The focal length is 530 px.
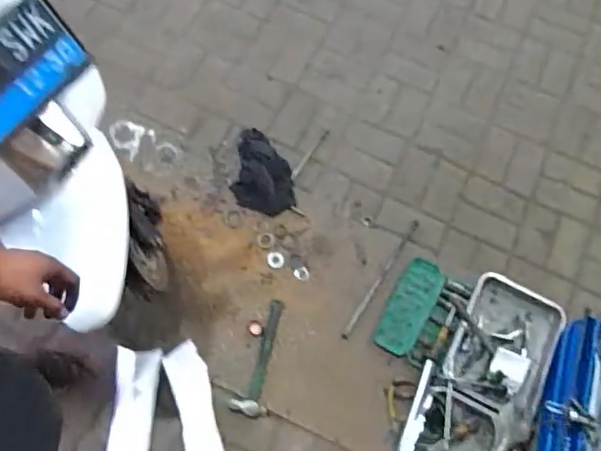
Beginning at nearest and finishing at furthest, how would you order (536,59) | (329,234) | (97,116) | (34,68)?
(34,68) → (97,116) → (329,234) → (536,59)

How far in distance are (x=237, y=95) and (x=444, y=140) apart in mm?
720

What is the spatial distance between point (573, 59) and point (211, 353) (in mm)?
1659

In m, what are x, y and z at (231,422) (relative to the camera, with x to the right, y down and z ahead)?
(-0.186, 0.525, 1.410)

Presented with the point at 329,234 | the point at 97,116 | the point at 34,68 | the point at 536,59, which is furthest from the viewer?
the point at 536,59

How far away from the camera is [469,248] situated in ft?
5.454

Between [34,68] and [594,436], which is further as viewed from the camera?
[594,436]

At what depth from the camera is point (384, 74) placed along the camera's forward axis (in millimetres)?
1828

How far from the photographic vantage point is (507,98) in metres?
1.903

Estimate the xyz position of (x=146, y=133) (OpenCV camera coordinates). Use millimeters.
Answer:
(-483, -288, 1649)

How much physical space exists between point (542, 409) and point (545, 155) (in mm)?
888

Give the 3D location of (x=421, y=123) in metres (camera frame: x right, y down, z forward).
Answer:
(0.408, -0.344, 1.781)

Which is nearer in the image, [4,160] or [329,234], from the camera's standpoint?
[4,160]

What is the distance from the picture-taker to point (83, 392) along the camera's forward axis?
1354 mm

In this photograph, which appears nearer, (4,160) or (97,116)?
(4,160)

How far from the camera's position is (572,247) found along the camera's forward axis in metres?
1.686

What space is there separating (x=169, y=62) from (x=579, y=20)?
1534 mm

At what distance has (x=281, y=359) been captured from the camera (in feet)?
4.909

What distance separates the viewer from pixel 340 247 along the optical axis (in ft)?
5.354

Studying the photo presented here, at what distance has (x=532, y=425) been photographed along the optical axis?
53.69 inches

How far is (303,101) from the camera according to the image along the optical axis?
5.901ft

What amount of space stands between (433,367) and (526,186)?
737 millimetres

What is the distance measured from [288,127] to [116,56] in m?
0.669
